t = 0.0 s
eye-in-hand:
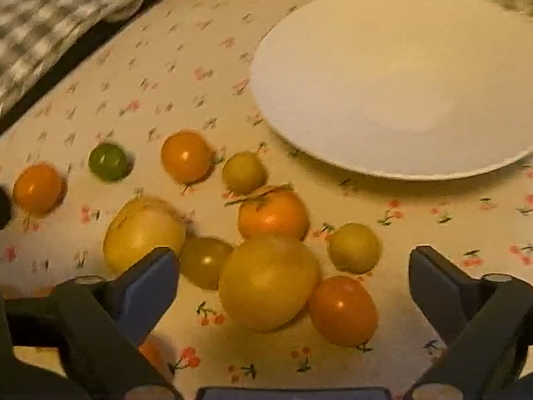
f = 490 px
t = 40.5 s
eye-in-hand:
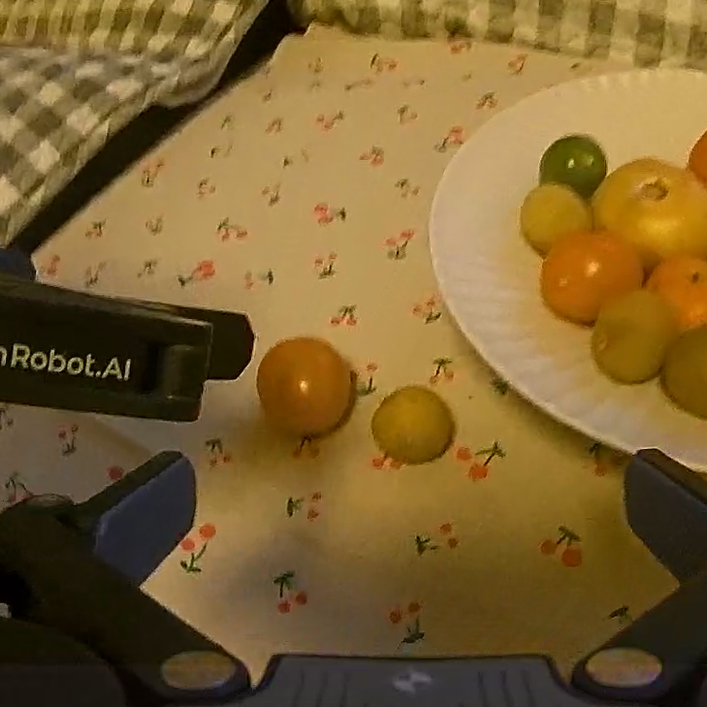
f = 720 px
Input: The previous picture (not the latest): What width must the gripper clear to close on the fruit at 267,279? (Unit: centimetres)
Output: It measures about 4.3 cm.
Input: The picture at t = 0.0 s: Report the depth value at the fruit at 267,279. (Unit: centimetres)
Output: 21.6 cm, roughly.
